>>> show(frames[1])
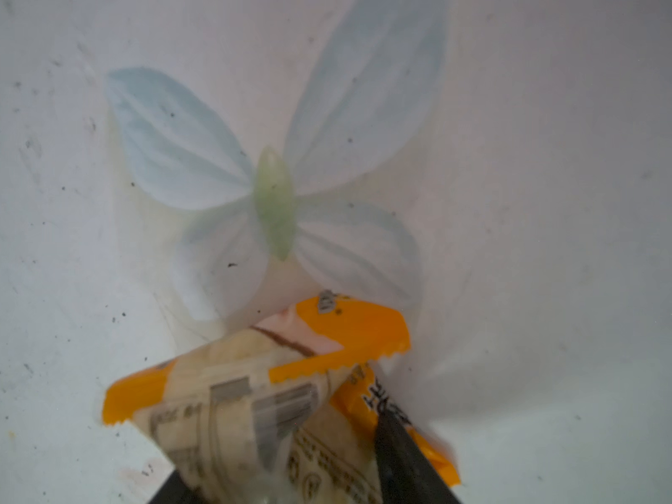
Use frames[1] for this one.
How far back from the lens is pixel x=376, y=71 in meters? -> 0.080 metres.
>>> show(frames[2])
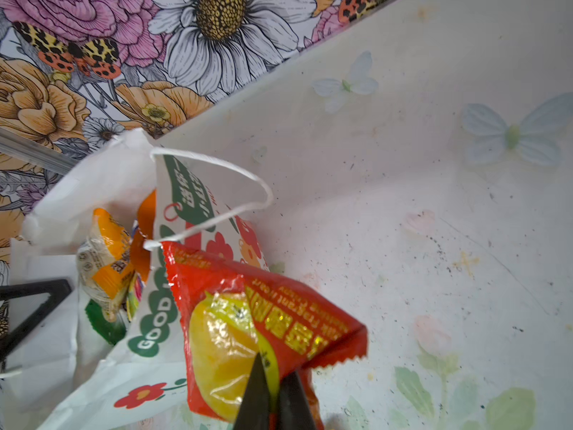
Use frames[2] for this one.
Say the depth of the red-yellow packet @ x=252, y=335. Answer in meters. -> 0.080 metres.
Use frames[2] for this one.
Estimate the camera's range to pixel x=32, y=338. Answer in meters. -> 0.202 metres.
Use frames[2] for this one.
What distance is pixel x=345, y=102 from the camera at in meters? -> 0.425 metres.
